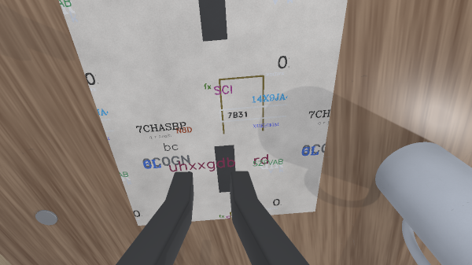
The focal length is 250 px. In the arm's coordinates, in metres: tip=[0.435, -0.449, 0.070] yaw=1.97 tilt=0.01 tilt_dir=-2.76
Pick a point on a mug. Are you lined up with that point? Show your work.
Mug: at (433, 209)
Spot straight below the gripper: (211, 110)
Error right in the image ≈ 0.180 m
Error up in the image ≈ -0.057 m
Image right, in the arm's axes = (cos(yaw), sin(yaw)) = (cos(1.97), sin(1.97)) = (-0.389, 0.921)
Image up, in the arm's axes = (-sin(yaw), cos(yaw)) = (-0.921, -0.389)
Move = error right × image right + error up × image up = 0.180 × (-0.389, 0.921) + (-0.057) × (-0.921, -0.389) = (-0.018, 0.188) m
Goal = tip + move = (0.435, -0.449) + (-0.018, 0.188) = (0.417, -0.261) m
Length of the move = √((-0.018)² + 0.188²) = 0.189 m
Lined up (within 0.02 m)? 0.189 ≥ 0.02, so no
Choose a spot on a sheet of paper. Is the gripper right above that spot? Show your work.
Sheet of paper: at (208, 59)
Spot straight below the gripper: (211, 110)
Error right in the image ≈ -0.002 m
Error up in the image ≈ 0.046 m
Image right, in the arm's axes = (cos(yaw), sin(yaw)) = (cos(1.97), sin(1.97)) = (-0.389, 0.921)
Image up, in the arm's axes = (-sin(yaw), cos(yaw)) = (-0.921, -0.389)
Move = error right × image right + error up × image up = -0.002 × (-0.389, 0.921) + 0.046 × (-0.921, -0.389) = (-0.042, -0.020) m
Goal = tip + move = (0.435, -0.449) + (-0.042, -0.020) = (0.393, -0.469) m
Length of the move = √((-0.042)² + (-0.020)²) = 0.047 m
Lined up (within 0.02 m)? 0.047 ≥ 0.02, so no
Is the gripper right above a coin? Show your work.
Coin: at (46, 217)
Spot straight below the gripper: (211, 110)
Error right in the image ≈ -0.186 m
Error up in the image ≈ -0.132 m
Image right, in the arm's axes = (cos(yaw), sin(yaw)) = (cos(1.97), sin(1.97)) = (-0.389, 0.921)
Image up, in the arm's axes = (-sin(yaw), cos(yaw)) = (-0.921, -0.389)
Move = error right × image right + error up × image up = -0.186 × (-0.389, 0.921) + (-0.132) × (-0.921, -0.389) = (0.194, -0.120) m
Goal = tip + move = (0.435, -0.449) + (0.194, -0.120) = (0.629, -0.569) m
Length of the move = √(0.194² + (-0.120)²) = 0.228 m
Lined up (within 0.02 m)? 0.228 ≥ 0.02, so no
